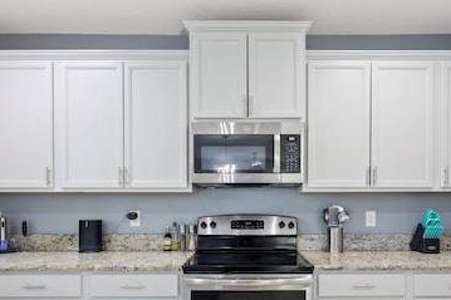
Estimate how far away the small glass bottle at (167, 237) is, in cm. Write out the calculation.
Endpoints: (167, 226), (167, 251)
Physical span: about 18.6 cm
Apparent span = 251 - 226 = 25 px
Focal length: about 390 px
Depth = focal length * physical span / apparent span = 390 * 18.6 / 25 = 290.2 cm
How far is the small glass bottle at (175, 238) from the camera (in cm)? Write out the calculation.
Endpoints: (175, 221), (176, 251)
Physical span: about 21.9 cm
Apparent span = sqrt((176 - 175)^2 + (251 - 221)^2) = 30 px
Depth = focal length * physical span / apparent span = 390 * 21.9 / 30 = 284.7 cm
